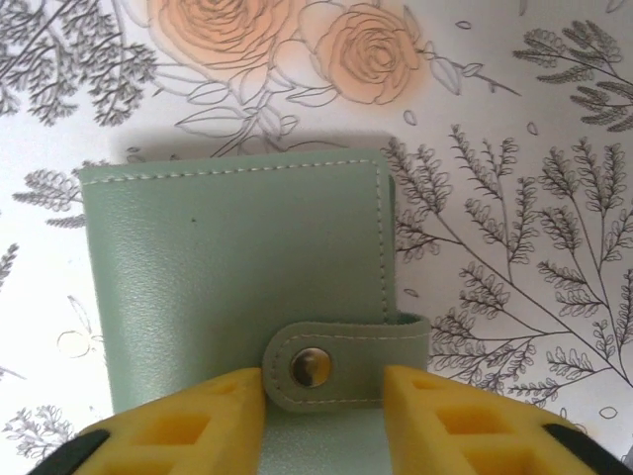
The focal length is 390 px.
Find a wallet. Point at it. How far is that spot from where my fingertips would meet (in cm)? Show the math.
Where the fingertips would meet: pixel (324, 384), depth: about 9.3 cm
Wallet: pixel (235, 262), depth: about 9.0 cm
Ahead = object depth - fingertip depth = 9.0 - 9.3 = -0.3 cm
Right of the fingertips: about -2.1 cm
Down from the fingertips: about -3.0 cm
Total distance = sqrt(ahead^2 + right^2 + down^2) = sqrt((-0.3)^2 + (-2.1)^2 + (-3.0)^2) = 3.7 cm
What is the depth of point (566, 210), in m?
0.118
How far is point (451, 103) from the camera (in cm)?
11.0
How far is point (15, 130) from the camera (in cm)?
9.9
